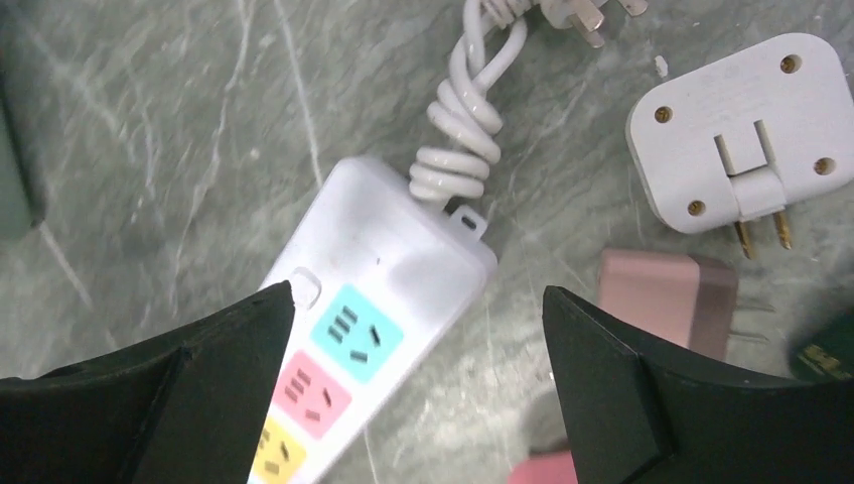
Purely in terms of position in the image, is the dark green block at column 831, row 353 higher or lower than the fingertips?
lower
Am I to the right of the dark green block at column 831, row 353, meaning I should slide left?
no
